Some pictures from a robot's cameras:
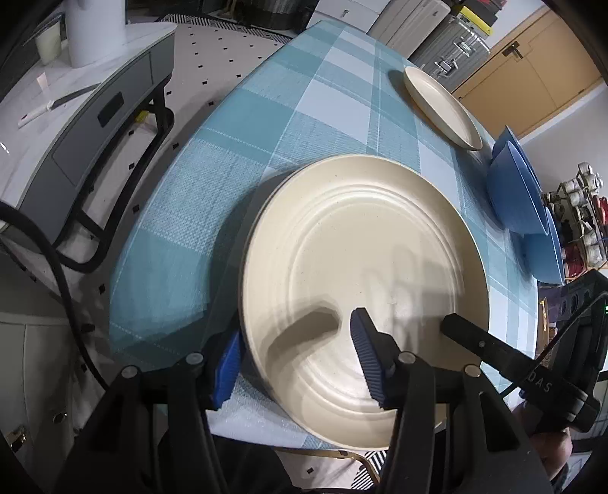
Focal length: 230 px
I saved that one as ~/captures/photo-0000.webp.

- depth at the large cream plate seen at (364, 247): 0.16 meters
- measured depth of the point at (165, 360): 0.10 meters
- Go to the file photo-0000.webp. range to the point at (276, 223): 0.13 meters
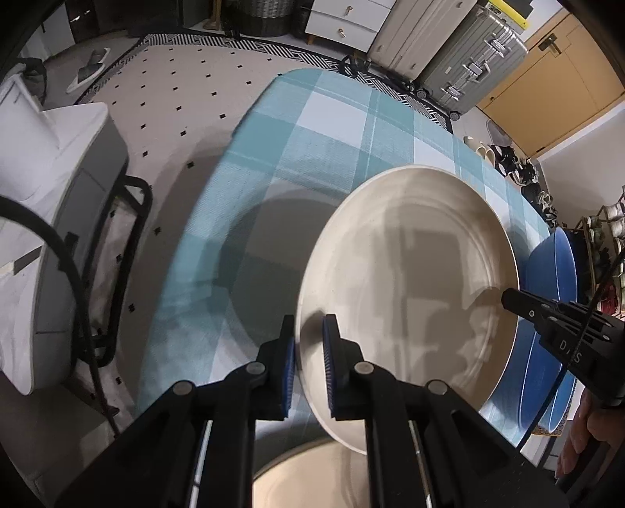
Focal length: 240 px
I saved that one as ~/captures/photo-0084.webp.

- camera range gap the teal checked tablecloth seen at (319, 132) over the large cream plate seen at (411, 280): 0.08 meters
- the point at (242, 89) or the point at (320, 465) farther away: The point at (242, 89)
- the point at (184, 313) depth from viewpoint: 0.17 meters
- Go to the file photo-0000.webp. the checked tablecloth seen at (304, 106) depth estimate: 0.19 meters
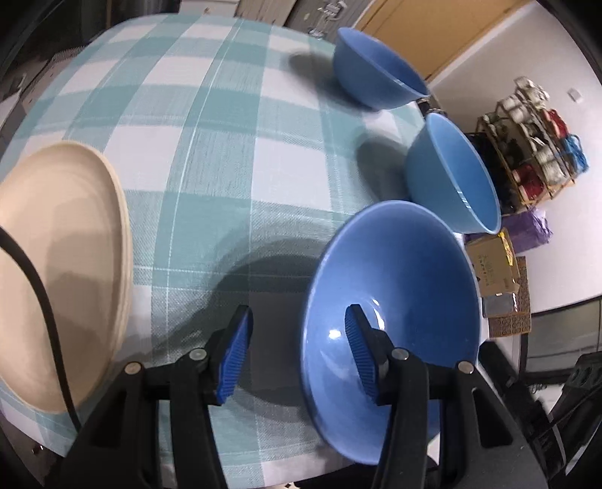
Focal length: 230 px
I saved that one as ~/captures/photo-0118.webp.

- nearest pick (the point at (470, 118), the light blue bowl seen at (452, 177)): The light blue bowl seen at (452, 177)
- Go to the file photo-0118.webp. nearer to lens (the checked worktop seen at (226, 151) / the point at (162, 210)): The point at (162, 210)
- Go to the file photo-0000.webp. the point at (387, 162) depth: 0.16 meters
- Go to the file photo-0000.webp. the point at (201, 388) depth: 0.06 meters
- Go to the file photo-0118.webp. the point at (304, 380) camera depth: 0.09 meters
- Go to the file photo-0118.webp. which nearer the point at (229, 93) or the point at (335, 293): The point at (335, 293)
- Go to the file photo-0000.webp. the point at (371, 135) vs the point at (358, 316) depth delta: 0.10 meters
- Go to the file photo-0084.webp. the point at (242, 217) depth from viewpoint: 0.20 meters
